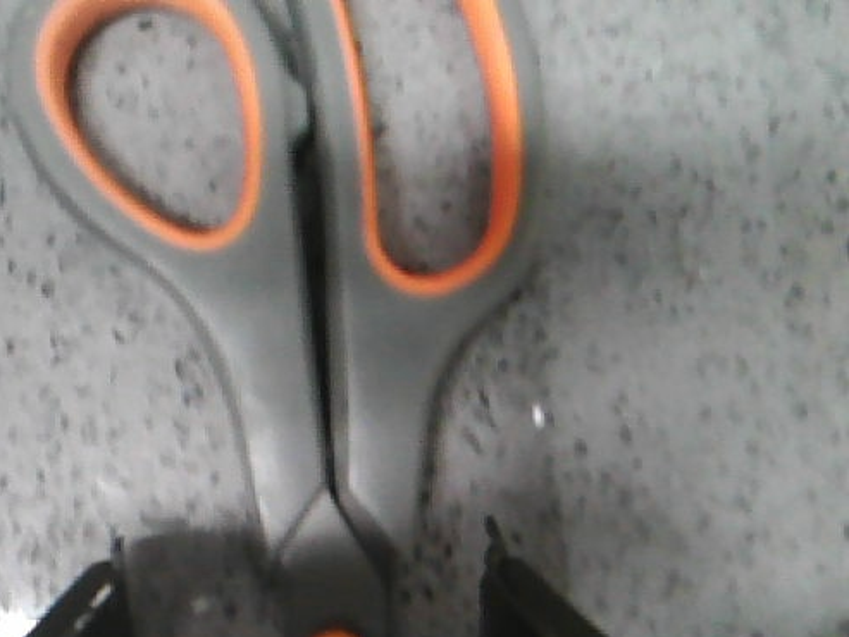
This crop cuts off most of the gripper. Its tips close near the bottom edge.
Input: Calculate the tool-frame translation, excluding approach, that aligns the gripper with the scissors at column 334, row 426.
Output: Right 0.4 cm, then up 2.3 cm.
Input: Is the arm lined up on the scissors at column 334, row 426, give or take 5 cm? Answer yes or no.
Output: Yes.
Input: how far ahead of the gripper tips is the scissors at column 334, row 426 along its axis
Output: 1.7 cm.
